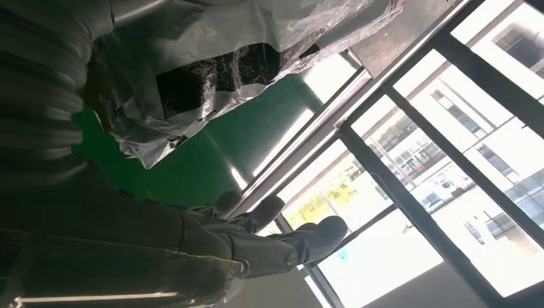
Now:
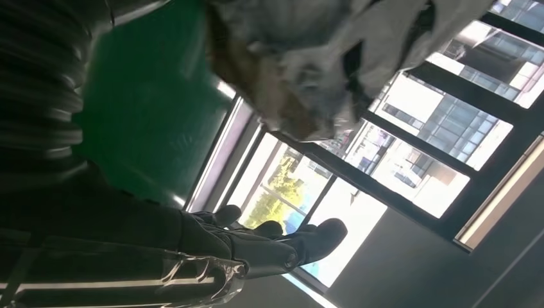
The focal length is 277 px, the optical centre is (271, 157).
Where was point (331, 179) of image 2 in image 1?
[391, 206]
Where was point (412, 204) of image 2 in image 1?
[471, 264]
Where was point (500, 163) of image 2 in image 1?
out of view
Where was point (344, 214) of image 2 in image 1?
[391, 243]
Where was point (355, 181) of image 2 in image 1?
[412, 216]
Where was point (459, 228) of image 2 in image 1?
out of view
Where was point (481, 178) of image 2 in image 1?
out of view
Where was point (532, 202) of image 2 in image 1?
out of view
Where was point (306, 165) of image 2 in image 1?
[368, 180]
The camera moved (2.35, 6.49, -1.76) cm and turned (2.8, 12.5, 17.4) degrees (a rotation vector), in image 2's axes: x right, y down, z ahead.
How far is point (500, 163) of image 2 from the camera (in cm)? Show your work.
Match in image 1: out of view, so can't triangulate
Depth by eye: about 206.7 cm
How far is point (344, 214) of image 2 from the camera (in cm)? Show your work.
Match in image 1: (391, 243)
Lens distortion: small
Without the rotation = (391, 243) rotated by (-2.8, -12.5, -17.4) degrees = (347, 222)
Shift in y = 222 - 214 = 8 px, too small to triangulate
Depth by eye: about 253.1 cm
